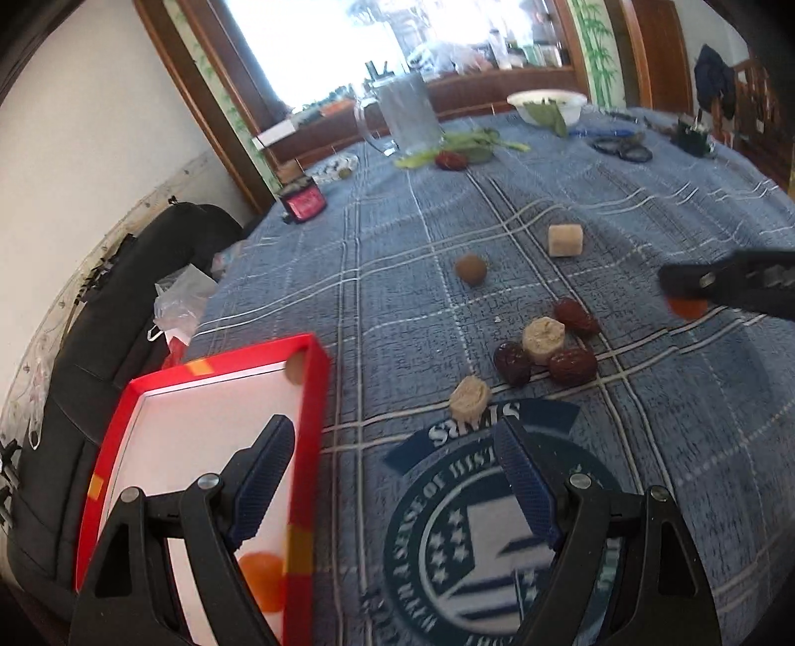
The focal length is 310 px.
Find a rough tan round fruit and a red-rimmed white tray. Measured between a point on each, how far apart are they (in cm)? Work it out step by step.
Rough tan round fruit: at (470, 268), depth: about 20.8 cm
Red-rimmed white tray: at (178, 425), depth: about 21.7 cm
Difference in the image plane: about 27.9 cm
Depth difference = 21.7 - 20.8 = 0.9 cm
Distance = sqrt(difference in the image plane^2 + depth difference^2) = sqrt(27.9^2 + 0.9^2) = 27.9 cm
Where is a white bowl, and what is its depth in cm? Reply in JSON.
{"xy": [575, 106], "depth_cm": 34.0}
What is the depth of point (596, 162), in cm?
25.5
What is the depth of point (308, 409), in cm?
16.8
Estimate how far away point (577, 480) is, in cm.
6.7
